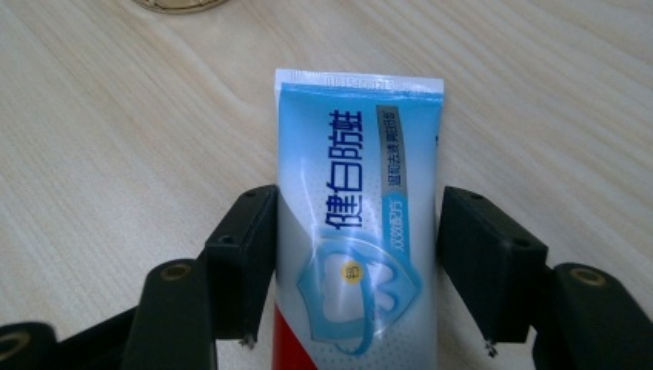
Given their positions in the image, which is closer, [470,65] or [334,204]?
[334,204]

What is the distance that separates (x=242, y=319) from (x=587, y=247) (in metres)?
0.110

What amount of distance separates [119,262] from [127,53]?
8.3cm

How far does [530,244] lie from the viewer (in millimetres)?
65

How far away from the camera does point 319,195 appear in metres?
0.096

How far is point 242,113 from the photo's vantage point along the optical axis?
12.6cm

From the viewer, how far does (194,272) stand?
0.064 metres

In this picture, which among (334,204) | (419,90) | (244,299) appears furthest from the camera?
(419,90)

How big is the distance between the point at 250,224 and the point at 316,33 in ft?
0.303

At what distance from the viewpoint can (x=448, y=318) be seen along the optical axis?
4.15 inches

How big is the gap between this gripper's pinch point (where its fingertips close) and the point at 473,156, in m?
0.047

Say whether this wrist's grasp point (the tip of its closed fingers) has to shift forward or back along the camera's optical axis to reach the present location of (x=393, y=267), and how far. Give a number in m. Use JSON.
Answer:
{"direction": "back", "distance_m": 0.023}

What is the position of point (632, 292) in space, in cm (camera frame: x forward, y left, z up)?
(10.5, -9.6, -3.4)

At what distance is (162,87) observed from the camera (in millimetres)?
130

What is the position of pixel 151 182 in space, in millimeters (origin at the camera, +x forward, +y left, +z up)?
(121, 63, 1)

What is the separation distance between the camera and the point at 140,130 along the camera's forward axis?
12.6 centimetres

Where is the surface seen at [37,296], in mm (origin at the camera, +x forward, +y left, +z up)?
(112, 97, -38)

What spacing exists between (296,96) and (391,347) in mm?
80

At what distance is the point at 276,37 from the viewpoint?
0.133 meters

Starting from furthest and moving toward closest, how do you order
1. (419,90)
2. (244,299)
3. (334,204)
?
(419,90)
(334,204)
(244,299)

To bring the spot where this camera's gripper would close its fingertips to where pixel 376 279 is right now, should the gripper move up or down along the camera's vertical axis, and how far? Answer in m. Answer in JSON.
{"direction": "down", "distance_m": 0.018}

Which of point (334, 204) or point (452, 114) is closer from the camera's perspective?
point (334, 204)

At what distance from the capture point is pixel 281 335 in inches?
3.05

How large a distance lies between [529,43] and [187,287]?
0.470 feet

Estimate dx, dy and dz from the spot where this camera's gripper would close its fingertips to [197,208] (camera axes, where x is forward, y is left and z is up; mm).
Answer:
(5, 54, -2)

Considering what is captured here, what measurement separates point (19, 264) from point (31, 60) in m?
0.082

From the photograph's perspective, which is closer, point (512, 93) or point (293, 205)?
point (293, 205)
